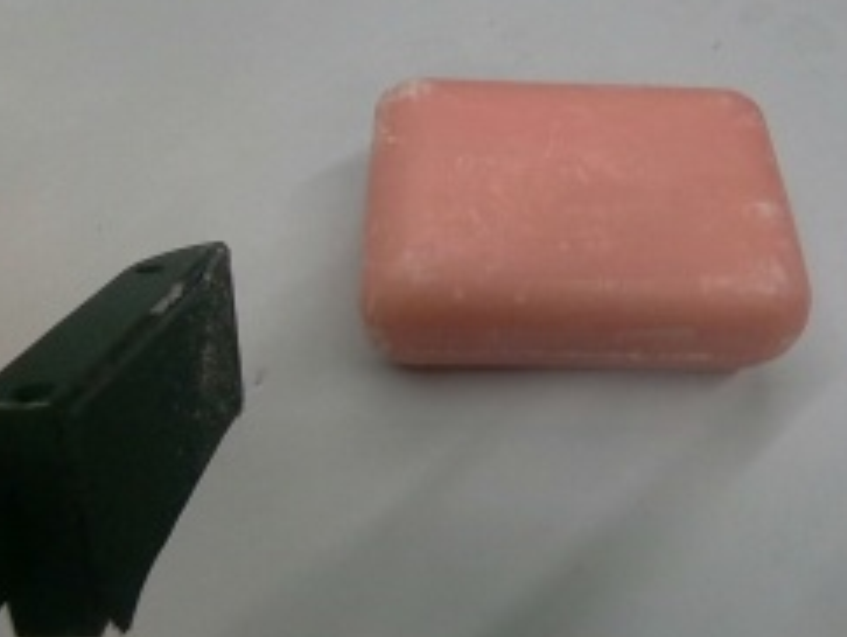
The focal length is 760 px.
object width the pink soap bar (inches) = 2.9
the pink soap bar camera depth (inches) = 5.0
